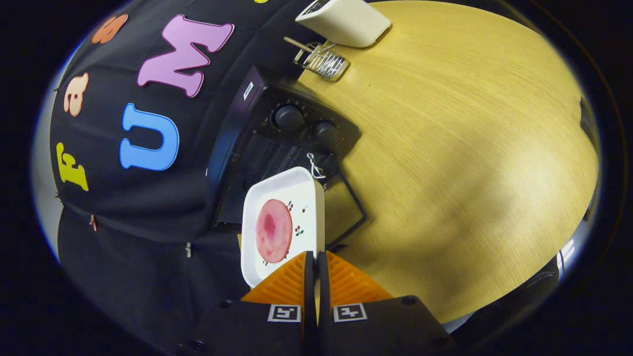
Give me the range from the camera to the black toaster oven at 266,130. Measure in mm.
242 mm.
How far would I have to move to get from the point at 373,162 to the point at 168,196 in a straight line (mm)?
969 mm.
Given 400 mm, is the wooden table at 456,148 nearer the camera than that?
Yes.
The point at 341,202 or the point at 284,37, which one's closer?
The point at 341,202.
